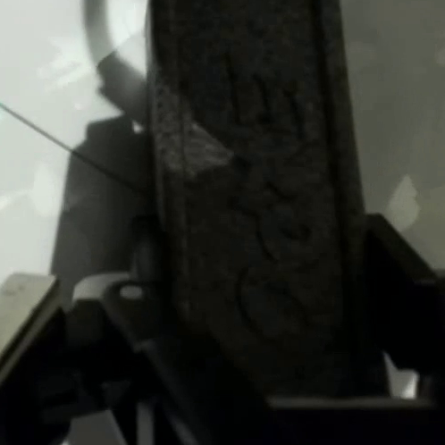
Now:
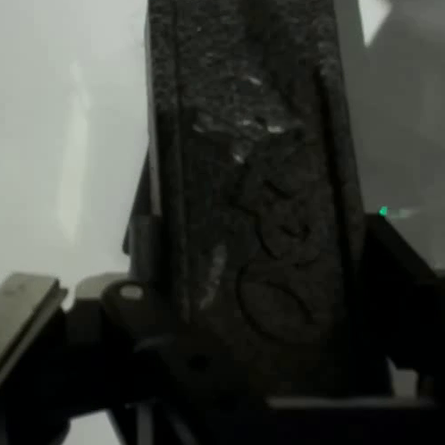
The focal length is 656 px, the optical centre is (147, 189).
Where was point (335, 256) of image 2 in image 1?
moved
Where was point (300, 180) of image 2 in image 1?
moved
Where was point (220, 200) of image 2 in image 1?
moved
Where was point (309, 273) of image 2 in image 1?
moved
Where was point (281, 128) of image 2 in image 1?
moved
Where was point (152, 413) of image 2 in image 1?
on the gripper
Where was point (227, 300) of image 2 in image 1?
moved
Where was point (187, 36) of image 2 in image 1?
moved
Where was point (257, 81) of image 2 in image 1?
moved
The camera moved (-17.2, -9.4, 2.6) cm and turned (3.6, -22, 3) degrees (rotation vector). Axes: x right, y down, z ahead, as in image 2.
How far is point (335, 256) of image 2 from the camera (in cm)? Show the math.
In image 1: it moved, so can't triangulate
Depth by eye ~ 14.8 cm
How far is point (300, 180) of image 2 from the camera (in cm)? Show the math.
In image 1: it moved, so can't triangulate
Depth by eye ~ 15.3 cm
